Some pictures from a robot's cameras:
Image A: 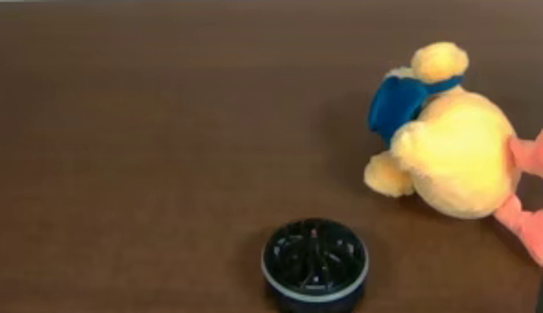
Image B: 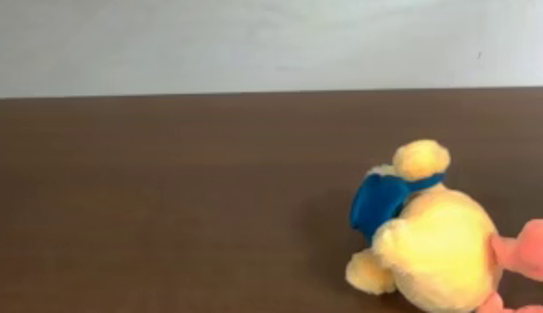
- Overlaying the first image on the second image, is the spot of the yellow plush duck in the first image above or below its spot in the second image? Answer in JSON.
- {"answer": "above"}
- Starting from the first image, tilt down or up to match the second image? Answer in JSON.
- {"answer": "up"}
